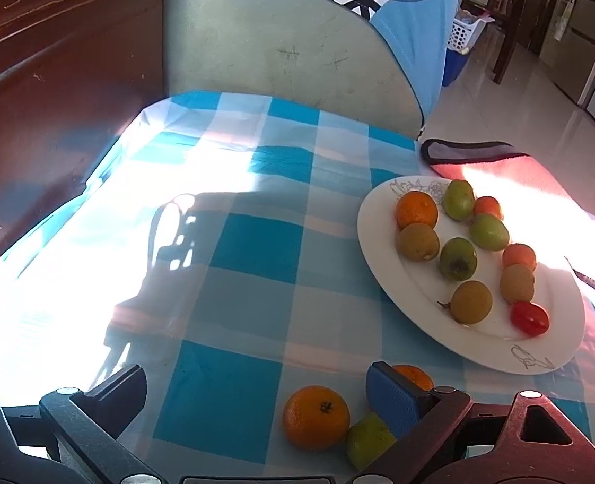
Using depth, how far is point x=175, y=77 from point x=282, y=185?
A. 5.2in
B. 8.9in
B

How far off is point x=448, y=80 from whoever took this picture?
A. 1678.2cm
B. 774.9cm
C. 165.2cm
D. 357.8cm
C

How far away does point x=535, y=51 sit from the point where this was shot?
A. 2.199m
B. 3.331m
B

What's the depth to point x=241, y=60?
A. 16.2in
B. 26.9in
A

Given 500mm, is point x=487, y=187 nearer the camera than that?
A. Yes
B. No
A

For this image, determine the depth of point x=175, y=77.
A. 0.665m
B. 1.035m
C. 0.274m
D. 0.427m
D

